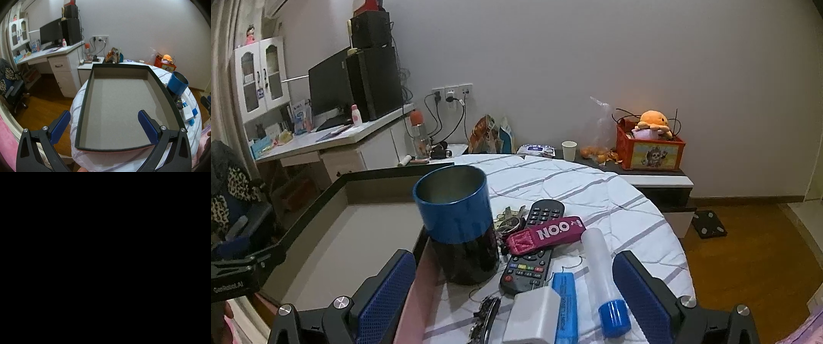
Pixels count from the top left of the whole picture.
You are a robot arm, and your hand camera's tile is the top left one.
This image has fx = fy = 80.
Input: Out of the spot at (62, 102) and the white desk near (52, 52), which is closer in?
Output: Between the spot at (62, 102) and the white desk near (52, 52), the one more in the foreground is the white desk near (52, 52).
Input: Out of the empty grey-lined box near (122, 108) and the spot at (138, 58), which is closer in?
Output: Between the empty grey-lined box near (122, 108) and the spot at (138, 58), the one more in the foreground is the empty grey-lined box near (122, 108).
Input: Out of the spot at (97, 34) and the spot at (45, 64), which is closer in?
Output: Between the spot at (97, 34) and the spot at (45, 64), the one more in the foreground is the spot at (97, 34).
